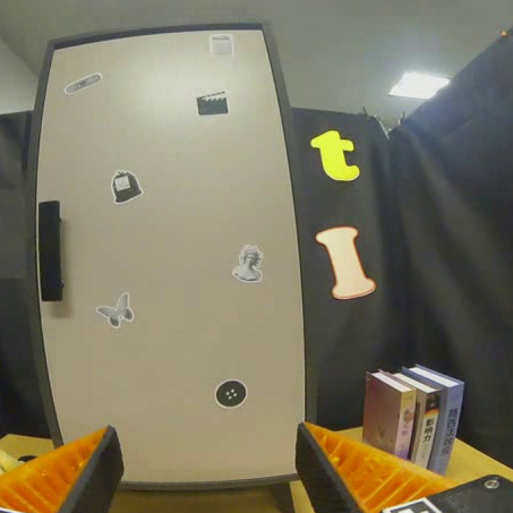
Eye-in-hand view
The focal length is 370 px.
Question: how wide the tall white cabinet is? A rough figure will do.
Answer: 0.32 metres

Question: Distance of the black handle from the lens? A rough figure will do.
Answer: 0.42 metres

